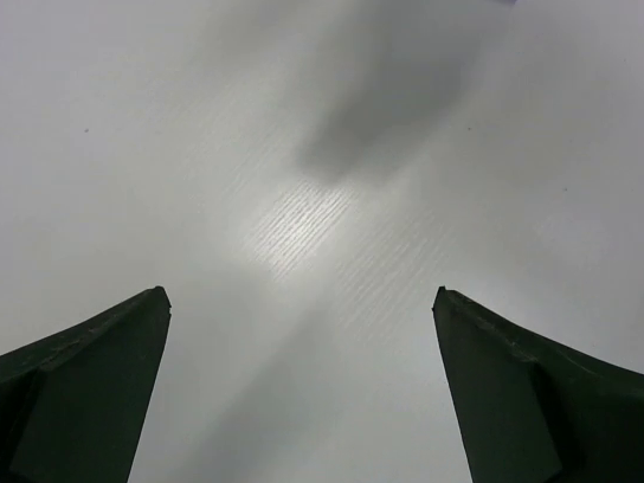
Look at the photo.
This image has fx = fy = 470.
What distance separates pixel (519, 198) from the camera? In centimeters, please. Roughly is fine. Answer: approx. 37 centimeters
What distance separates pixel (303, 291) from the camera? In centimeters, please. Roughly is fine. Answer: approx. 34 centimeters
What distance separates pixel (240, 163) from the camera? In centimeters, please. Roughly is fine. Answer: approx. 34 centimeters
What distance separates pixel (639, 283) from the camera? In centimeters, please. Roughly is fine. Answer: approx. 38 centimeters
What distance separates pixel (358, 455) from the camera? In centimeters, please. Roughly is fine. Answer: approx. 33 centimeters
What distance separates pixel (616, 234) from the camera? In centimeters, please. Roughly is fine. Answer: approx. 38 centimeters
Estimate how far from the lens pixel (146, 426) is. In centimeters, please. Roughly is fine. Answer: approx. 31 centimeters
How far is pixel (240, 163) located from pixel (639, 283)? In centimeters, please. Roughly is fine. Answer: approx. 34 centimeters
